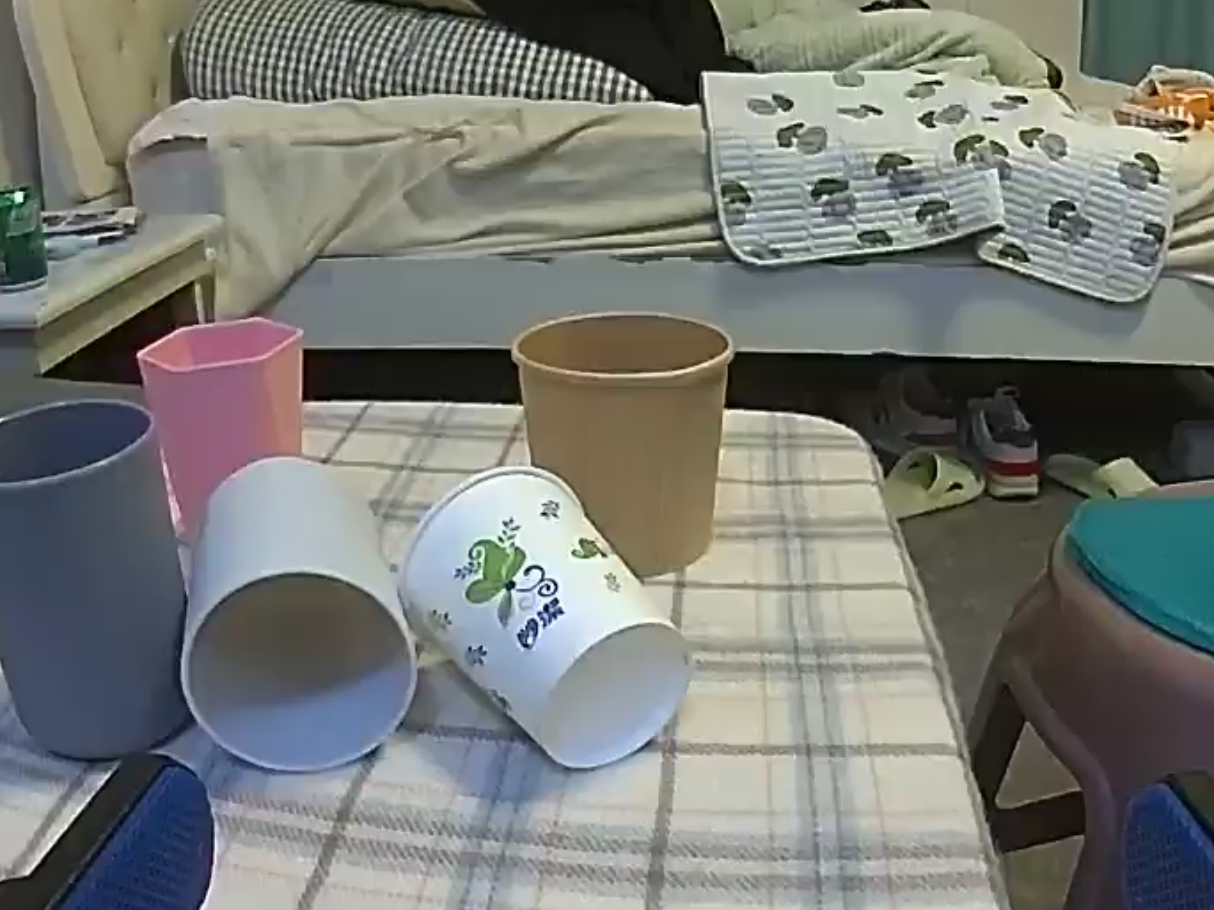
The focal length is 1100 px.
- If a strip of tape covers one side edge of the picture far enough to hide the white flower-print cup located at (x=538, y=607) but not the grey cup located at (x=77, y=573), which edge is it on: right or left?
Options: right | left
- right
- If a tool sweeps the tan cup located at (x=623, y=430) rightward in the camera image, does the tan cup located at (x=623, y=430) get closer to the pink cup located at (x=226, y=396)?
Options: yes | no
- no
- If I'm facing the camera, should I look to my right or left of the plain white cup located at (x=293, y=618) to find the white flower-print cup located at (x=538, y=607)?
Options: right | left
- left
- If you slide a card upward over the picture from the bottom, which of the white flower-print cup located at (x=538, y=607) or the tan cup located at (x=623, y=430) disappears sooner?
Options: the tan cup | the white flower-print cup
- the white flower-print cup
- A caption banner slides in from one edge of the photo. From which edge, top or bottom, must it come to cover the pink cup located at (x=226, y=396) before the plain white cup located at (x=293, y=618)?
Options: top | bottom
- top
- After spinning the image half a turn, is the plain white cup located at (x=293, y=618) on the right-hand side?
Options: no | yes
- yes
